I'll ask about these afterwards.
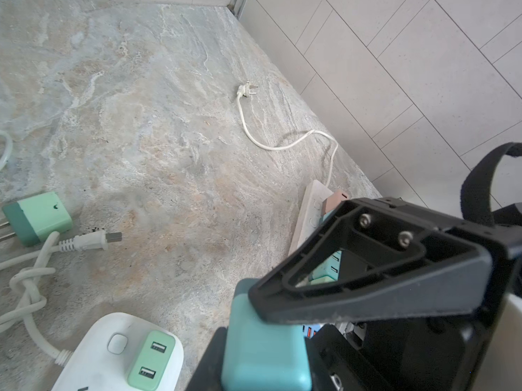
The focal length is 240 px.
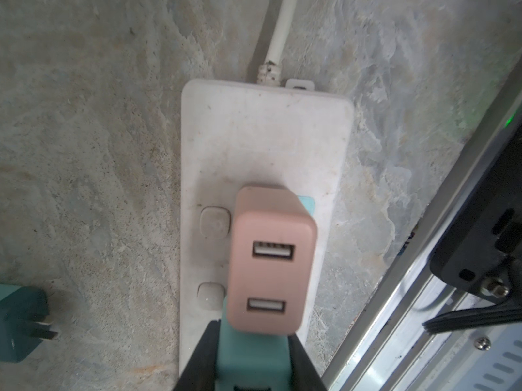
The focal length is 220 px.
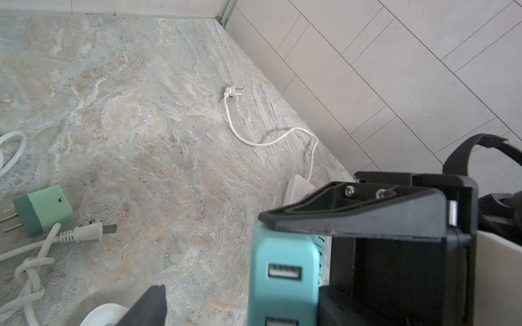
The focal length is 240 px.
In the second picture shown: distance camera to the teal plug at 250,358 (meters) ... 0.066
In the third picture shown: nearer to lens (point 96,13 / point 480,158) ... point 96,13
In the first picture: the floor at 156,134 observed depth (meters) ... 0.387
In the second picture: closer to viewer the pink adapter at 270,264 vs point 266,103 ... pink adapter at 270,264
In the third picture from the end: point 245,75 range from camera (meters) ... 0.589
